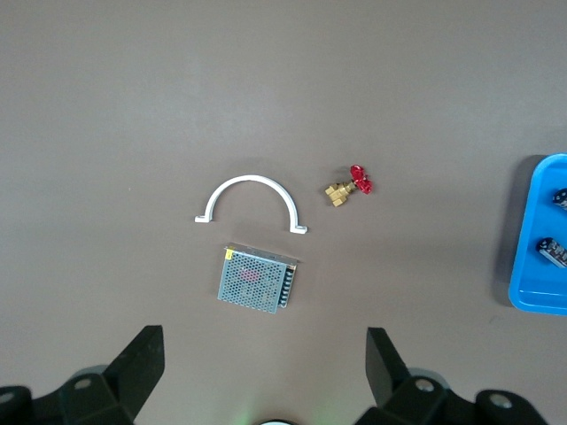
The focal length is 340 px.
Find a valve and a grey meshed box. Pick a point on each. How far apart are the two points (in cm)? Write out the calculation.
Valve: at (339, 190), depth: about 57.6 cm
Grey meshed box: at (257, 279), depth: about 61.3 cm
Gap across the image: about 21.0 cm
Depth gap = 61.3 - 57.6 = 3.7 cm
Distance = sqrt(gap across the image^2 + depth gap^2) = sqrt(21.0^2 + 3.7^2) = 21.3 cm
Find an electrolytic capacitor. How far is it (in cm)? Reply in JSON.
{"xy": [547, 247], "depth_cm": 55.2}
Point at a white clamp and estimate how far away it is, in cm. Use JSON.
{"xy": [207, 217], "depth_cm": 61.0}
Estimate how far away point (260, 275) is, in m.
0.610
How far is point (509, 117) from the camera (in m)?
0.544
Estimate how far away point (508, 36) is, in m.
0.523
